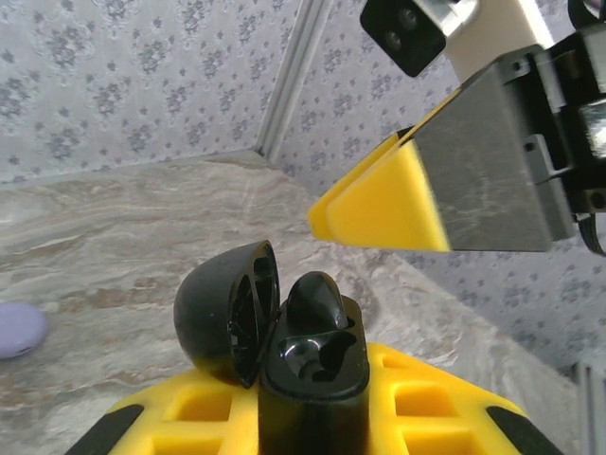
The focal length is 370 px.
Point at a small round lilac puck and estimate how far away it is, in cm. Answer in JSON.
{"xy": [22, 319], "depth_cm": 30.9}
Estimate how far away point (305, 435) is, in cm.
6.0
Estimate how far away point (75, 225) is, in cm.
44.2
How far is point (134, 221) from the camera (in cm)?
48.7
